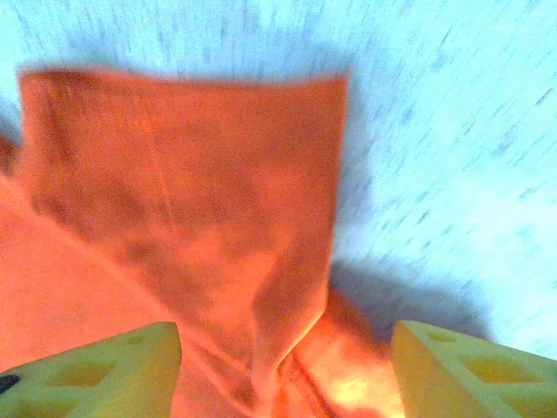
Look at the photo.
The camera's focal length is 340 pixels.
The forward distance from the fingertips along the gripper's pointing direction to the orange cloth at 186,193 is 3.2 inches.
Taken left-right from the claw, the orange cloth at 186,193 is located 1.8 inches to the left.
